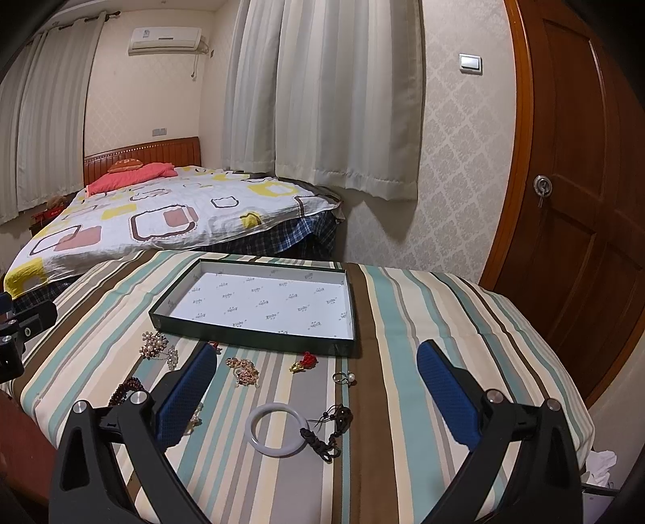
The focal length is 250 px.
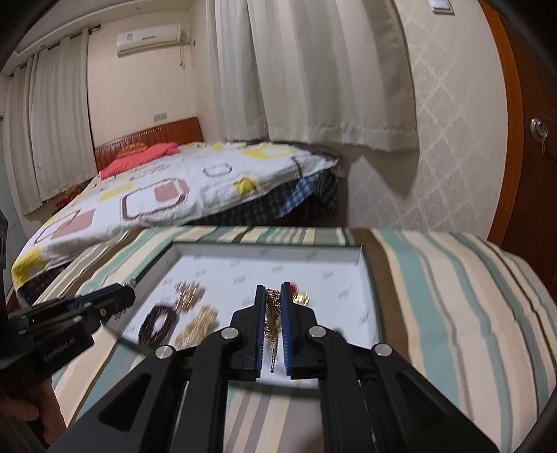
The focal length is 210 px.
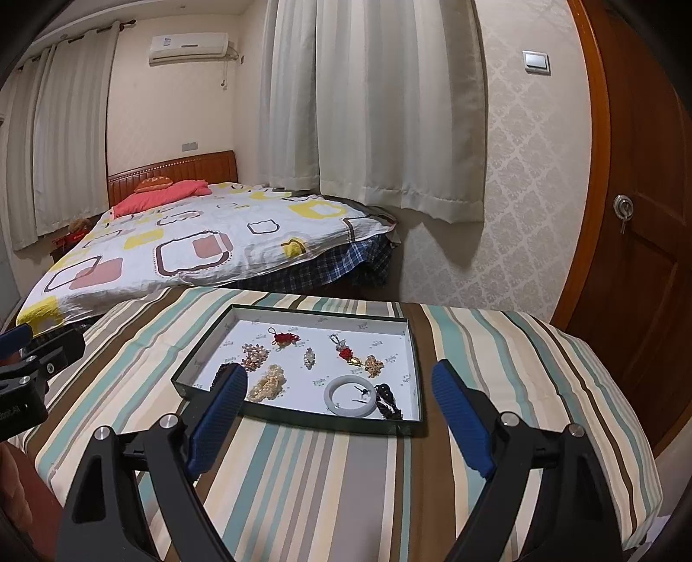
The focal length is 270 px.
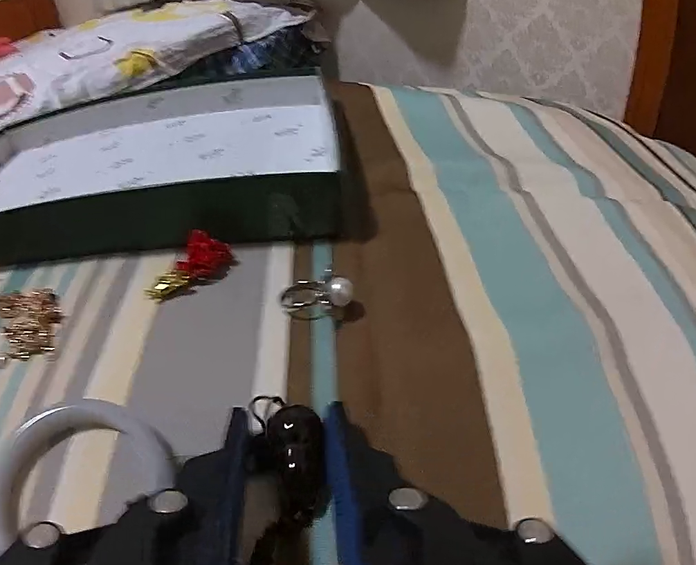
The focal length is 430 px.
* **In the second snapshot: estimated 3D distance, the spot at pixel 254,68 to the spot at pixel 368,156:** 34.7in
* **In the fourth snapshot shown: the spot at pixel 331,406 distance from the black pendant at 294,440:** 0.6in
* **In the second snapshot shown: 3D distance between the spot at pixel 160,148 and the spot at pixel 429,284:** 91.1in
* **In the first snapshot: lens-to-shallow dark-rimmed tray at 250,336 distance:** 13.2in
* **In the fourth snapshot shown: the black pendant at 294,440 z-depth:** 4.4in
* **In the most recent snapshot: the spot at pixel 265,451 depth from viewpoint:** 4.4in
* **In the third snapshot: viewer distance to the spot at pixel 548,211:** 22.7in
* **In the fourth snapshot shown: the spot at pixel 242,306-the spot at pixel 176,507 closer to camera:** the spot at pixel 176,507
